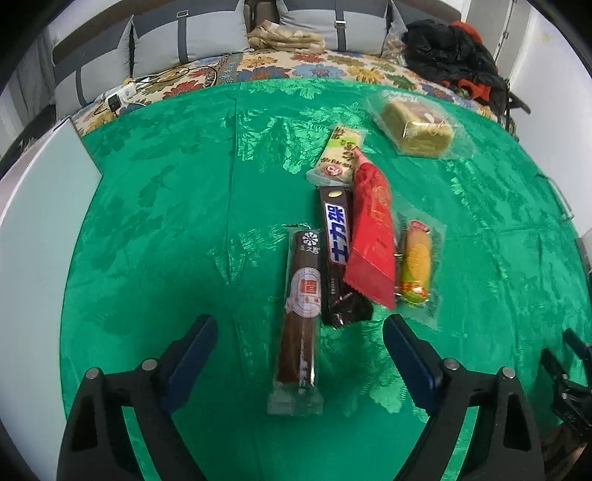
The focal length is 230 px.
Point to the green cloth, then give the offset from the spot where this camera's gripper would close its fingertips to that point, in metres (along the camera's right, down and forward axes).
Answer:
[155,207], offset (-0.128, -0.077, 0.041)

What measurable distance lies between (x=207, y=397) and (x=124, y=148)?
31.4cm

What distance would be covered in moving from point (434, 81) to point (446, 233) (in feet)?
3.328

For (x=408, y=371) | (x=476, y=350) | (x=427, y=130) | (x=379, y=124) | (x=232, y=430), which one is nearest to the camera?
(x=408, y=371)

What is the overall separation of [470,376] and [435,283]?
4.02 inches

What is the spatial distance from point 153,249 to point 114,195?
10.5 centimetres

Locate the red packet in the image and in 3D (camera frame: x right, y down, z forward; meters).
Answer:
(372,236), at (0.041, -0.010, 0.124)

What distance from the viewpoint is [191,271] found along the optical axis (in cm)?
14.7

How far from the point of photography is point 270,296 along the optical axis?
0.465ft

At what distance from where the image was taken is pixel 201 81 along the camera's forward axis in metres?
0.482

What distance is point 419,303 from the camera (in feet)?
0.429

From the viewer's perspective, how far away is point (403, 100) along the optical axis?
20.1cm

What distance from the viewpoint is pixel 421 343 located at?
0.078m

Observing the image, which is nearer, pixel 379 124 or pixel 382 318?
pixel 382 318

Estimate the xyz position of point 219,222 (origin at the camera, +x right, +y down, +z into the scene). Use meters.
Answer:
(-0.060, -0.024, 0.166)

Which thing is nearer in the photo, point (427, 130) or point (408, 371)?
point (408, 371)

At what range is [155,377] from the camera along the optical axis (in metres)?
0.059

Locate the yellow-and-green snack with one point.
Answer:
(416,266)

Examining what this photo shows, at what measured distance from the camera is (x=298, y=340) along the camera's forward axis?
0.380ft

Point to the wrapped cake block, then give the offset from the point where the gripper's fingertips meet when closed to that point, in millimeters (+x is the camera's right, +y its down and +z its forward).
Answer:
[420,127], offset (127, -167, 58)

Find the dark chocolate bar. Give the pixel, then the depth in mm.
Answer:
[335, 255], 139 mm

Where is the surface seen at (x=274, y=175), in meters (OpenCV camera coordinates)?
(-0.021, -0.069, 0.191)

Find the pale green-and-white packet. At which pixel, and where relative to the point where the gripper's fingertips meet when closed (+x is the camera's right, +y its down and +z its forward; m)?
(339, 155), offset (0.036, -0.121, 0.056)
